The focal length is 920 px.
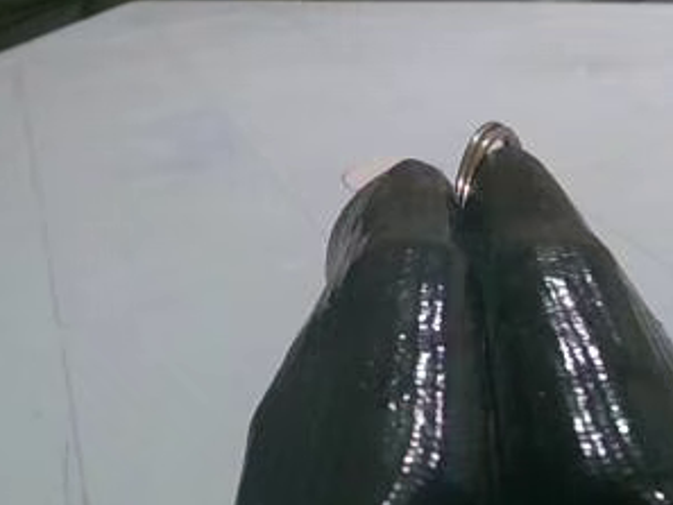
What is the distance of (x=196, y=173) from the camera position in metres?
0.458

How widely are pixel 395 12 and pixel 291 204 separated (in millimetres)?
418

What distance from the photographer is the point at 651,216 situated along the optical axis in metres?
0.373

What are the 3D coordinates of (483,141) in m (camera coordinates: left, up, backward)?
(-0.017, 0.013, -0.102)

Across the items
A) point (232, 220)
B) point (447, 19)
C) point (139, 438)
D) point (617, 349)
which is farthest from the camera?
point (447, 19)

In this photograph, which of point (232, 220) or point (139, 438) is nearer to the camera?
point (139, 438)

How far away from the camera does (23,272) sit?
0.372 meters

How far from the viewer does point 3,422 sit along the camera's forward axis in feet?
0.931

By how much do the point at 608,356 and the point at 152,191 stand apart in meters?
0.393

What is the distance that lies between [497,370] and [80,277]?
12.49 inches

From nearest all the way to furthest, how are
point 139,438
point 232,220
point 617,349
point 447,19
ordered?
point 617,349, point 139,438, point 232,220, point 447,19

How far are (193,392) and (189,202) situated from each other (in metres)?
0.152

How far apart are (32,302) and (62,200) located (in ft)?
0.329

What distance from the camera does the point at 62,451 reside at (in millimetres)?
268

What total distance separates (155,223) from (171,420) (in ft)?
0.478

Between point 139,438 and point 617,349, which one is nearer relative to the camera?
point 617,349

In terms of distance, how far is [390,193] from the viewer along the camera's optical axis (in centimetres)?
8.9

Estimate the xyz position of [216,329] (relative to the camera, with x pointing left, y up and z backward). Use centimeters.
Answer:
(4.1, -2.6, -32.1)

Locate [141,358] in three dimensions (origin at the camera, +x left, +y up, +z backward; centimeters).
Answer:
(6.4, -3.4, -30.9)

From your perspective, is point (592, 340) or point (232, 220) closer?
point (592, 340)

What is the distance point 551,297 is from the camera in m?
0.068

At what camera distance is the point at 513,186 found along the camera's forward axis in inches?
3.42

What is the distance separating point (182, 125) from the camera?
1.726 feet
